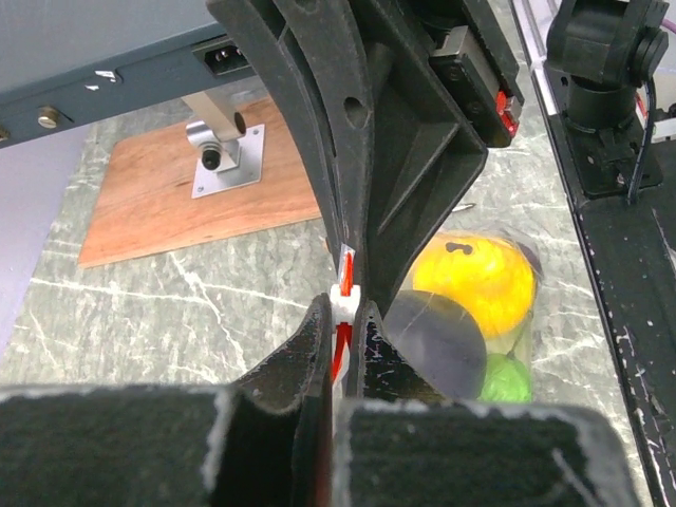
Along the camera's viewing axis, the wooden board @ (198,202) is six hundred ten millimetres out.
Along the viewing axis, the spot at (39,148) lies beyond the spot at (424,181) by five hundred fifty-nine millimetres.
The camera's distance to the spot at (569,258) is greater than its distance to the spot at (289,76) by two hundred sixty-seven millimetres.
The range from the camera to the spot at (523,226) is four hundred forty millimetres.
